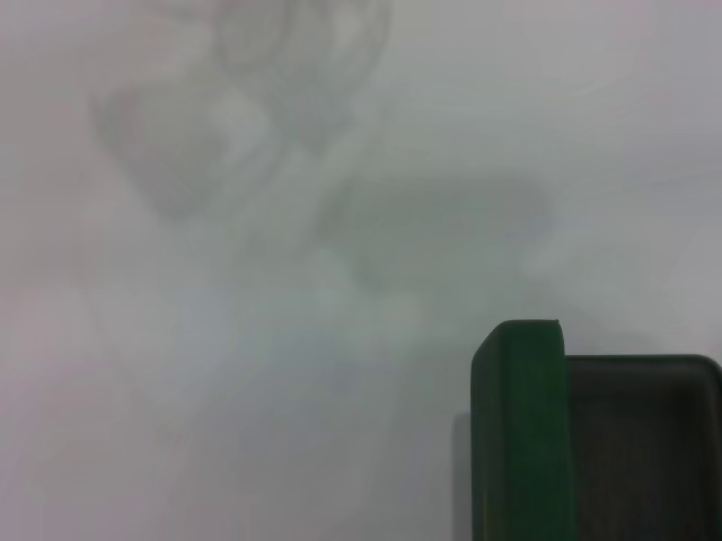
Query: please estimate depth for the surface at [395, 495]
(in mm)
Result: It's roughly 282 millimetres from the lens.
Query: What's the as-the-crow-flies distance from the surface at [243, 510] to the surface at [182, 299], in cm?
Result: About 11.1 centimetres apart.
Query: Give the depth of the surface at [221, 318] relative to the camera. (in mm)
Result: Depth: 340 millimetres.
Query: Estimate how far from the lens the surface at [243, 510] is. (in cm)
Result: Close to 30.0 centimetres.
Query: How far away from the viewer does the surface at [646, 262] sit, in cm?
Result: Roughly 28.6 centimetres from the viewpoint.
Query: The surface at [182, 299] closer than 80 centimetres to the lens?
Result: Yep
